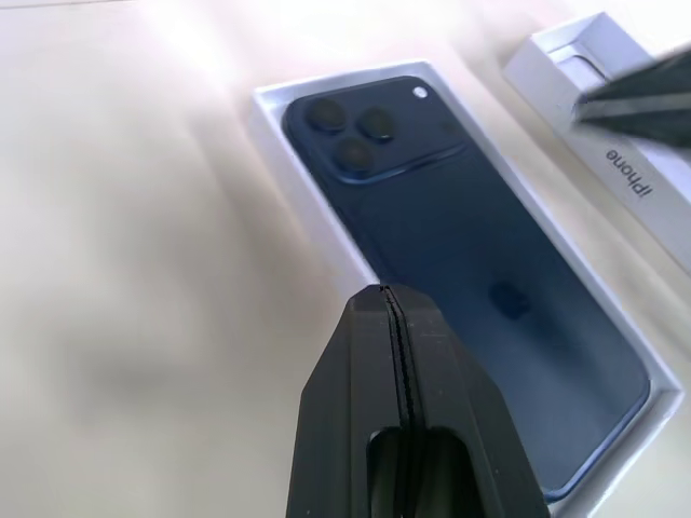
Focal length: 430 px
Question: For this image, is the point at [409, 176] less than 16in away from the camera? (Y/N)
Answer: Y.

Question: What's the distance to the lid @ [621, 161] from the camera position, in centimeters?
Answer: It's roughly 21.7cm from the lens.

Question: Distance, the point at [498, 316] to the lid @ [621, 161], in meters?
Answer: Straight line: 0.139m.

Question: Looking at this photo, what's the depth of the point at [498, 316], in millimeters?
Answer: 142mm.

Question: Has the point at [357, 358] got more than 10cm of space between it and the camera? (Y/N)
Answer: N.

